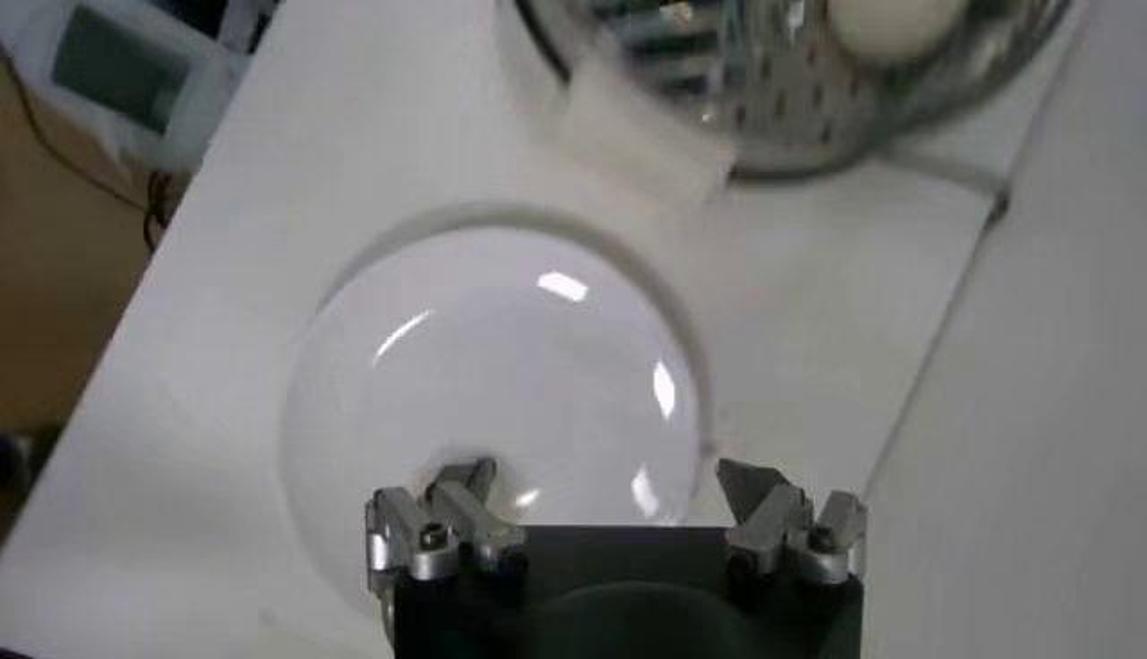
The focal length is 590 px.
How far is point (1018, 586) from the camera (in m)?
0.526
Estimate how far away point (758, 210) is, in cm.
48.7
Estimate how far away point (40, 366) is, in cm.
104.0
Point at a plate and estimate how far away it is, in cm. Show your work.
Pixel: (491, 348)
Endpoints: (282, 462), (676, 342)
Span in the image = sqrt((676 - 282)**2 + (462 - 342)**2) = 412 px
True span ~ 30.2 cm
Depth = focal length * true span / span in the image = 590 * 30.2 / 412 = 43.2 cm
